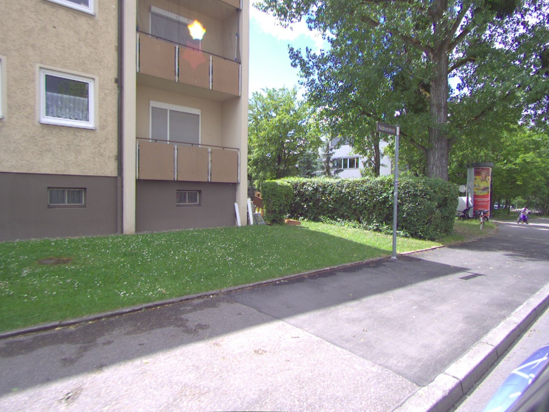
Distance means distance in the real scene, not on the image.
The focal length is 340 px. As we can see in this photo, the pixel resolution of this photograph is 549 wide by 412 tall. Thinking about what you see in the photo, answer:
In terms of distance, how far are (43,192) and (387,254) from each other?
8.13m

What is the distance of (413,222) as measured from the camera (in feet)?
37.7

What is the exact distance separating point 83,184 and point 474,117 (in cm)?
1624

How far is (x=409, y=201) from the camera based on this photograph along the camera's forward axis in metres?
11.5

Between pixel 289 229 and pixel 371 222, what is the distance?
3773 mm

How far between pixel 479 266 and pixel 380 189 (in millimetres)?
4896

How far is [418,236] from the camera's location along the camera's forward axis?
1134 centimetres

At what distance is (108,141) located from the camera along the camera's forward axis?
855 centimetres

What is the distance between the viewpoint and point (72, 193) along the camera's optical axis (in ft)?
26.8

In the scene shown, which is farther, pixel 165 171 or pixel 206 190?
pixel 206 190

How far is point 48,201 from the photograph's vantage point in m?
7.80

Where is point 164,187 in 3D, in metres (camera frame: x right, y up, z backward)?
(-3.18, 0.51, -9.64)

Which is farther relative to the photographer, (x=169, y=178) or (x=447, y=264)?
(x=169, y=178)

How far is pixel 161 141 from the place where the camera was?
10570 millimetres

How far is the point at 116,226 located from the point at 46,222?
1615 millimetres

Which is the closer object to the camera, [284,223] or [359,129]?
[284,223]

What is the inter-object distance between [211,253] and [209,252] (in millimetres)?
62

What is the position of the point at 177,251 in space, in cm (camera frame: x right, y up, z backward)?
(-193, -87, -662)

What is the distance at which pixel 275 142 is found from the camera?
3164 centimetres

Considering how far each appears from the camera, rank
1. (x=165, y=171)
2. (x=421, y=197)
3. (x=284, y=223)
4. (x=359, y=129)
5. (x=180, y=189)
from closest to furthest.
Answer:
1. (x=165, y=171)
2. (x=180, y=189)
3. (x=421, y=197)
4. (x=284, y=223)
5. (x=359, y=129)

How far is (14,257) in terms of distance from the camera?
5.45 m

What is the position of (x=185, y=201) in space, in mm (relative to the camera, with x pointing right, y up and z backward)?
(-2787, 131, -10475)

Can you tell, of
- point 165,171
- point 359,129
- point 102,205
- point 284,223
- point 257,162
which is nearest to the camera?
point 102,205
